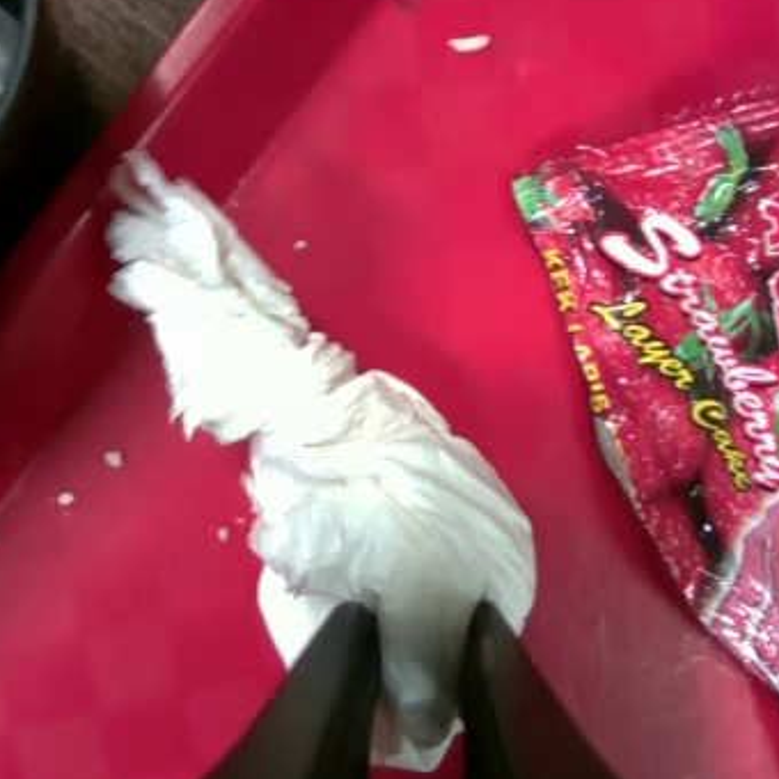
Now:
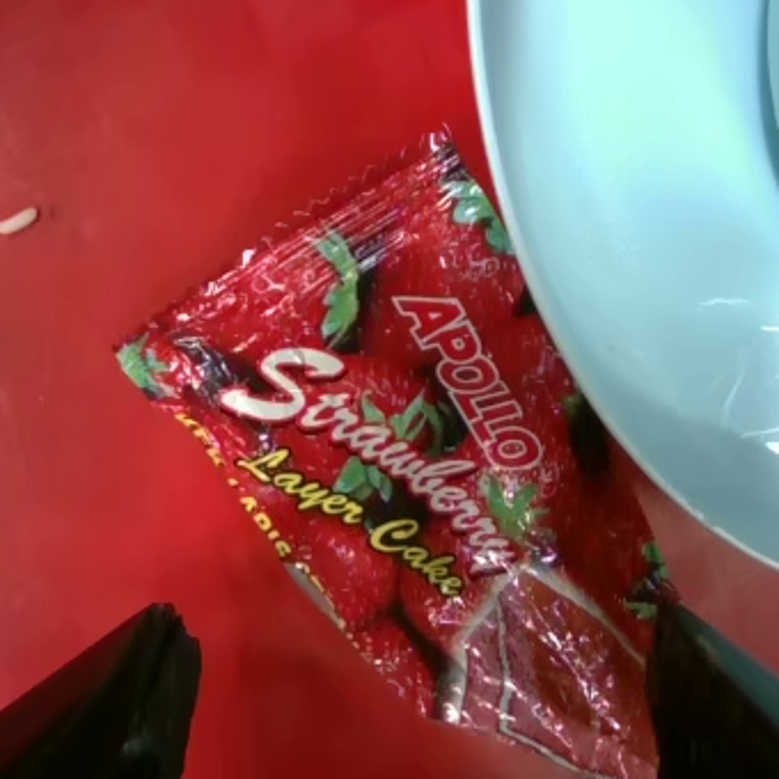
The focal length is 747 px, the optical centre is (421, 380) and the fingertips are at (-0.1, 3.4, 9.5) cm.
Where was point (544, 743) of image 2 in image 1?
[775, 669]
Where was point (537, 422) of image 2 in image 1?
out of view
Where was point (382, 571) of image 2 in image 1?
[694, 443]
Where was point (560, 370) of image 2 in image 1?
out of view
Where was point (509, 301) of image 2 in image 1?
out of view
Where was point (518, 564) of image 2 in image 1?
out of view
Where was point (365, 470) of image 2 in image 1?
[698, 347]
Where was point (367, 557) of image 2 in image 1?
[685, 426]
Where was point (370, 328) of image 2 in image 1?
[733, 222]
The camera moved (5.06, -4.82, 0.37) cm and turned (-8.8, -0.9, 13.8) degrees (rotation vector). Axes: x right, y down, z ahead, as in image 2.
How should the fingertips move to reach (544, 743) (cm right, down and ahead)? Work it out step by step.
Match in image 1: (775, 669)
Lens distortion: small
Without the rotation = (775, 669) rotated by (8.8, 0.9, -13.8) degrees = (820, 457)
Disparity in y = 457 - 743 = -286 px
Pixels from centre = 457 - 380 = 77 px
Depth = (focal length · move down - pixels from centre · move ahead) / disparity = (747 · (-4.82) - 77 · 0.37) / (-286) = (-3600.54 - 28.49) / (-286) = -3629.03 / (-286) = 12.7 cm
Right of the camera = (x - centre x) · depth / focal length = (544 - 421) · 12.7 / 747 = 2.1 cm
Down from the camera = (y - centre y) · depth / focal length = (743 - 380) · 12.7 / 747 = 6.2 cm
Offset = (right, down, depth) - fingertips = (2.1, 6.2, 12.7) - (-0.1, 3.4, 9.5) = (2.2, 2.8, 3.2) cm
Would closing now pinch that exact spot? no
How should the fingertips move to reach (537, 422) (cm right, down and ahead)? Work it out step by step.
Match in image 1: out of view, so can't triangulate
Estimated depth ≈ 11.6 cm
Right of the camera = (x - centre x) · depth / focal length = (537 - 421) · 11.6 / 747 = 1.8 cm
Down from the camera = (y - centre y) · depth / focal length = (422 - 380) · 11.6 / 747 = 0.7 cm
Offset = (right, down, depth) - fingertips = (1.8, 0.7, 11.6) - (-0.1, 3.4, 9.5) = (1.9, -2.7, 2.1) cm
Would closing now pinch that exact spot? no
